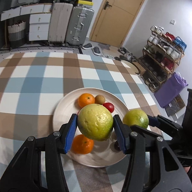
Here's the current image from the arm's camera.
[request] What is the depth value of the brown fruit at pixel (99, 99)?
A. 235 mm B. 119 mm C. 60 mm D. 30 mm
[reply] A
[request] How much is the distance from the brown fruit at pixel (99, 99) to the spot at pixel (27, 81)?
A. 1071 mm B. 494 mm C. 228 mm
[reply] C
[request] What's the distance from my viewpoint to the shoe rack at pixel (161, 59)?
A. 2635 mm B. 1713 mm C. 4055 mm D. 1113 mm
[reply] D
